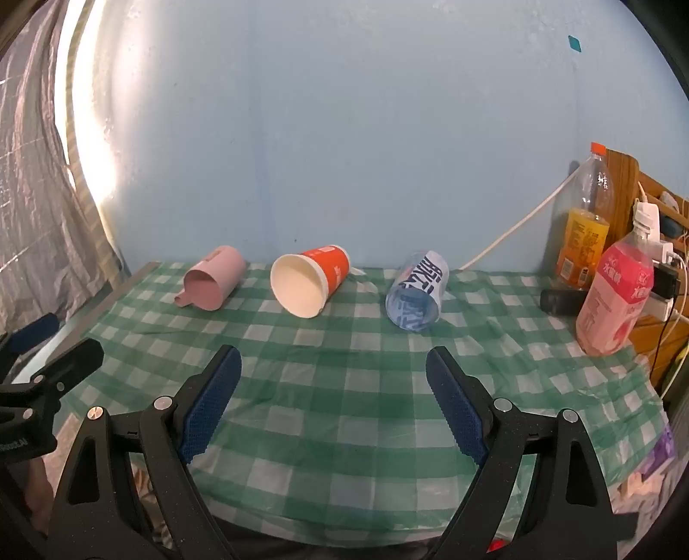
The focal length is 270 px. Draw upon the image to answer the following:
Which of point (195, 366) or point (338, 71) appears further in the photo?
point (338, 71)

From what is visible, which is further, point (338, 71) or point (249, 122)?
point (249, 122)

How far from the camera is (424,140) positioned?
348 millimetres

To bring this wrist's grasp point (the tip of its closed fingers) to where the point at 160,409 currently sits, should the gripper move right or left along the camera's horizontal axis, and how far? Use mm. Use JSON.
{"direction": "left", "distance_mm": 57}

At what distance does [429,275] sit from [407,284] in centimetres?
4.1

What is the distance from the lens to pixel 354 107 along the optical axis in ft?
1.117

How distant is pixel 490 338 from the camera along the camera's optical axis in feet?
0.959

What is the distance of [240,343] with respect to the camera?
1.050ft

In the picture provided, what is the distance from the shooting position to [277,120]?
36.7 centimetres

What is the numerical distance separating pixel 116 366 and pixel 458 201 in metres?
0.582

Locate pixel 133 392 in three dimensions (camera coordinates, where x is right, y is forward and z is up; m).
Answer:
(-0.249, 0.237, -0.138)

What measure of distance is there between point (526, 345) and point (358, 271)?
29.5cm

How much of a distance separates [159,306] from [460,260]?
0.539m

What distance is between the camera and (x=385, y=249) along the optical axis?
454mm

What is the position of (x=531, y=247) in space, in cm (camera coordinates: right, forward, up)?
(36.0, 39.1, 6.1)

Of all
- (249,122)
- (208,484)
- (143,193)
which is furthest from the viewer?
(143,193)

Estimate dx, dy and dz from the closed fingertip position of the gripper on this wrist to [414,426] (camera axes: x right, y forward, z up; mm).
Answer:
(72, 82, -98)

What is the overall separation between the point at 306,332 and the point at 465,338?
20.3cm

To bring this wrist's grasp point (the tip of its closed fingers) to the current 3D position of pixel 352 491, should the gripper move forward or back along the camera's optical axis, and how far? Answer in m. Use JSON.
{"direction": "forward", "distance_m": 0.034}

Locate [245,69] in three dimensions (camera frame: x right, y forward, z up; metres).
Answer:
(-0.150, 0.321, 0.350)

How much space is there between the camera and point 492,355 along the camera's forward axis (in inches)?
10.61

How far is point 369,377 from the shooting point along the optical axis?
0.878ft

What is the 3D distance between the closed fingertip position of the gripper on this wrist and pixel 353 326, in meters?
0.213

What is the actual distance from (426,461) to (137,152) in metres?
0.722

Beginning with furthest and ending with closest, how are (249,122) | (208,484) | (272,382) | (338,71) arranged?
(249,122), (338,71), (272,382), (208,484)

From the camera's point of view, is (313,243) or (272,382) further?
(313,243)

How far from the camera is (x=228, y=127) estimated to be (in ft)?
1.252
